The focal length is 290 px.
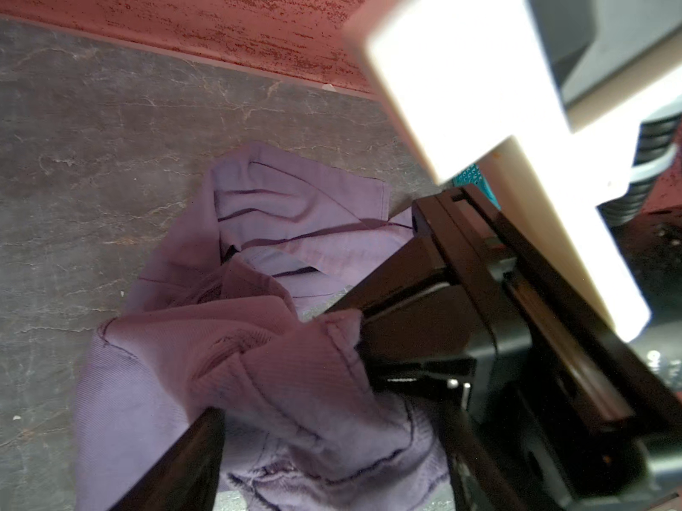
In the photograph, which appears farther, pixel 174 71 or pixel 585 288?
pixel 174 71

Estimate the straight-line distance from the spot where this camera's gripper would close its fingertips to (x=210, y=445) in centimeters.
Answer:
3.8

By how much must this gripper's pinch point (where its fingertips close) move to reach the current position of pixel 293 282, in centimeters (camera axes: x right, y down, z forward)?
(-6.8, -1.3, 33.0)

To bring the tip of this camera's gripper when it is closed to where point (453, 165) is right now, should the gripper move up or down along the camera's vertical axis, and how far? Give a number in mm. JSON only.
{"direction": "up", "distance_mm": 67}

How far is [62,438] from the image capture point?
0.973 ft

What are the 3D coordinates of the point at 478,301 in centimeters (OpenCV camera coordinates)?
(3.9, 1.2, 8.3)

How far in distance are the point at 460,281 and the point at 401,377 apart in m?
0.033

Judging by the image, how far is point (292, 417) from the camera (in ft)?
0.287

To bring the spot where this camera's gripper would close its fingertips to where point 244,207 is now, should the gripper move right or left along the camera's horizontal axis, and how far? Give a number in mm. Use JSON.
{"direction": "left", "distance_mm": 144}

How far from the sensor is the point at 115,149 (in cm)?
39.3

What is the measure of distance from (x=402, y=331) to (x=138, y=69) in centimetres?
56.4

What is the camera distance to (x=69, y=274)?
1.104ft

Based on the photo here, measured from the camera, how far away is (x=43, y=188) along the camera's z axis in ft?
1.152

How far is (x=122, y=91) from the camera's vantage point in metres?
0.418

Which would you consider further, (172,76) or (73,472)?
(172,76)

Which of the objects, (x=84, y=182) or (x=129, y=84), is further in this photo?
(x=129, y=84)

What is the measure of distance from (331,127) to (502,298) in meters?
0.511

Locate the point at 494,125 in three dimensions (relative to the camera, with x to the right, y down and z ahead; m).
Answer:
(0.030, -0.024, 0.057)

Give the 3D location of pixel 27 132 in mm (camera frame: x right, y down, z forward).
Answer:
(-409, -150, 361)

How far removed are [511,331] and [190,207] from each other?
1.405 feet

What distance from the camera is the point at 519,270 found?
91 millimetres

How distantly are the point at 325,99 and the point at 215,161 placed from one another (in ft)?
0.798

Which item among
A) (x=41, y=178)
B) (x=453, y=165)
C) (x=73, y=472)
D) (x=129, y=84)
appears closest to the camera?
(x=453, y=165)

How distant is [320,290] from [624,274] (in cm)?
38.1

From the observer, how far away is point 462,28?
49mm

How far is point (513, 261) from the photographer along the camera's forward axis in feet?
0.301

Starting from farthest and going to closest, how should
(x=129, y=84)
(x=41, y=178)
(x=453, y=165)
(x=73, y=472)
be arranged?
(x=129, y=84)
(x=41, y=178)
(x=73, y=472)
(x=453, y=165)
